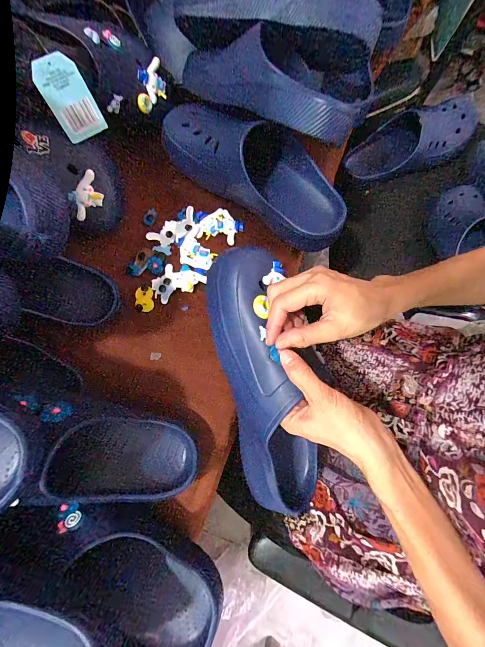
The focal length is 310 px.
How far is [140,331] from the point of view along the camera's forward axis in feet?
1.38

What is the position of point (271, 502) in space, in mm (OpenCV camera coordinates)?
(33, 200, 341)

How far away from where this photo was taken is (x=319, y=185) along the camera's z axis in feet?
1.43

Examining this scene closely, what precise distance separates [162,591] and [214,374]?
0.23m

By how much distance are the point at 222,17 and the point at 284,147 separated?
178 mm

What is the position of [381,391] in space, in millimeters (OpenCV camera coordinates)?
(195, 95, 428)

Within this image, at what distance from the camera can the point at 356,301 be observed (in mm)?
283

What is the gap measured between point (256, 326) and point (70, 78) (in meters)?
0.35

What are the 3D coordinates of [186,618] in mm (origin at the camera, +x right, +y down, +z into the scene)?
(-57, 299, 309)

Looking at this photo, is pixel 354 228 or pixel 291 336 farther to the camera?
pixel 354 228

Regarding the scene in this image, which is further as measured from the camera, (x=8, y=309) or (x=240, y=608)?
(x=240, y=608)

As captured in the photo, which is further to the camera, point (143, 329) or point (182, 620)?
point (143, 329)

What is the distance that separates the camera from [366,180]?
2.314 ft

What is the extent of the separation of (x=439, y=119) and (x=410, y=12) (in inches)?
9.99

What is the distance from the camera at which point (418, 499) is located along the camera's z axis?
0.865ft

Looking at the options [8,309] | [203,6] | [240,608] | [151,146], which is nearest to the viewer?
[8,309]

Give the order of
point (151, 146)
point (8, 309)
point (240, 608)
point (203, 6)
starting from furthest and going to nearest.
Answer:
point (240, 608) > point (151, 146) > point (203, 6) > point (8, 309)

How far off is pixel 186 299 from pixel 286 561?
1.511 feet

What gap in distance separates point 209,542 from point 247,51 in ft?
3.60

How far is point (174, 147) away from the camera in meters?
0.47

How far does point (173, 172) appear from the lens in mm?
496

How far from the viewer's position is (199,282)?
435 mm

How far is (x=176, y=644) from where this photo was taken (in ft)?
0.97
